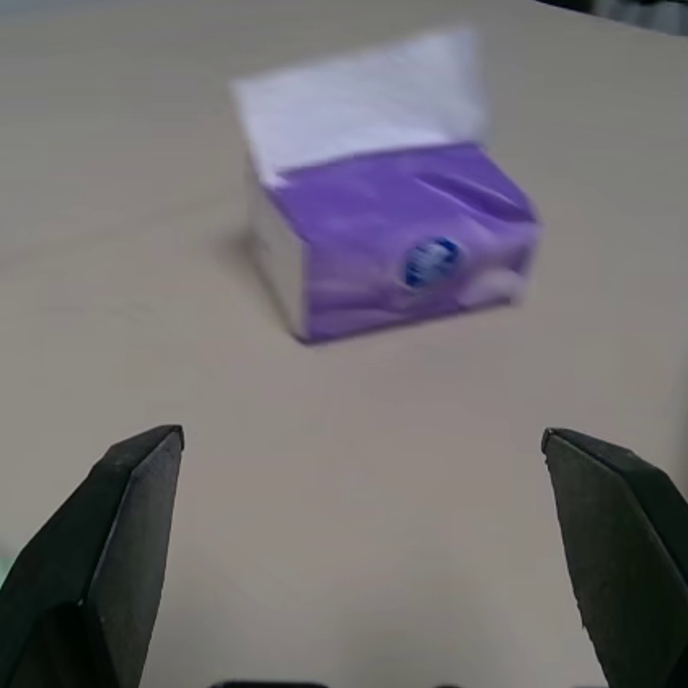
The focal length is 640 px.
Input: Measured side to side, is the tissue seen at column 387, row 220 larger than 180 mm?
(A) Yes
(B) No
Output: (B)
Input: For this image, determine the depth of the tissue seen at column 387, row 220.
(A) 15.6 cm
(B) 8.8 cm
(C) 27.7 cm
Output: (C)
